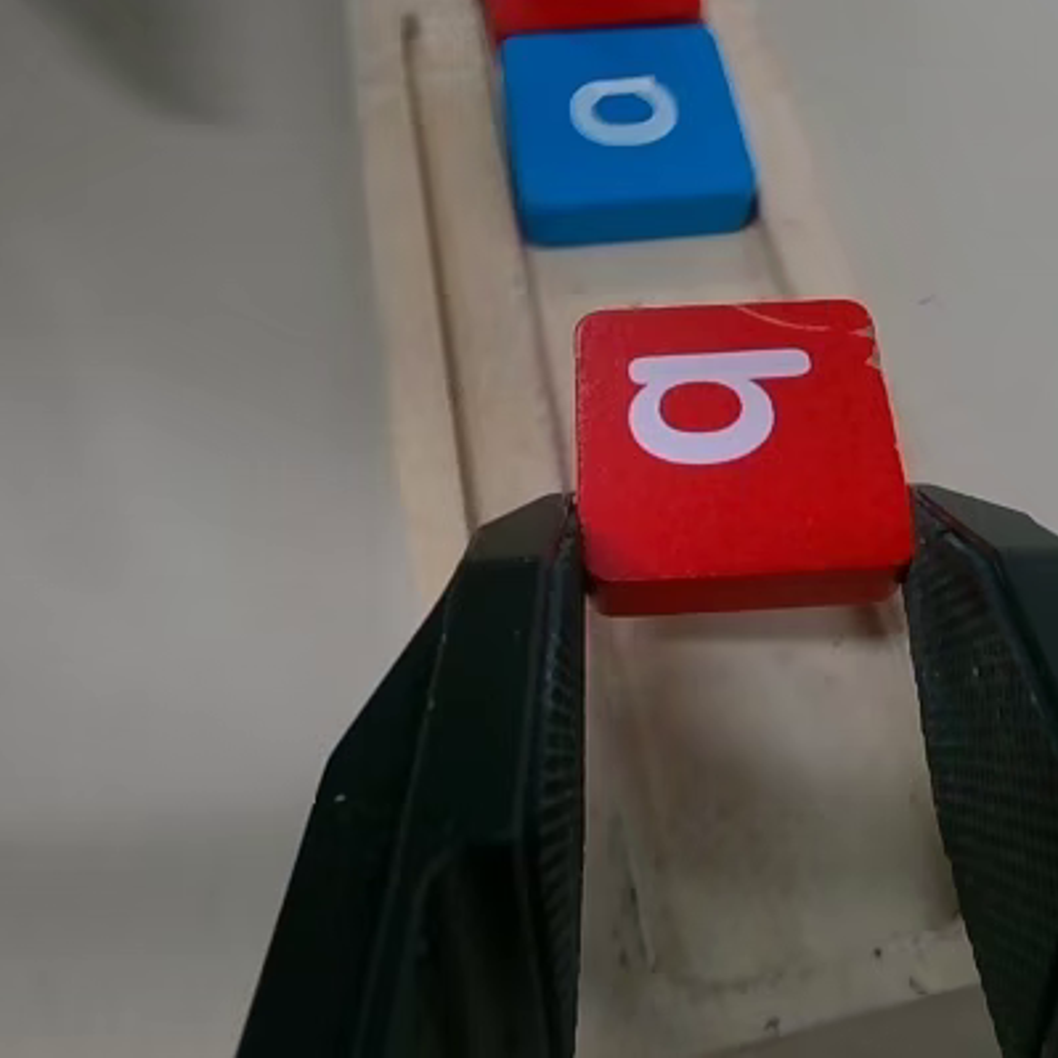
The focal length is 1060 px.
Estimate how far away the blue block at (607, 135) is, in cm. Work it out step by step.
True size ≈ 3.1 cm
Edges: (509, 143), (741, 126)
Size in pixels = √((741 − 509)² + (143 − 126)²) = 233 px
Depth = focal length × true size / size in pixels = 1060 × 3.1 / 233 = 14.1 cm
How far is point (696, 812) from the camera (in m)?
0.104
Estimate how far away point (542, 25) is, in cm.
14.7
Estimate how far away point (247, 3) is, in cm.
15.7
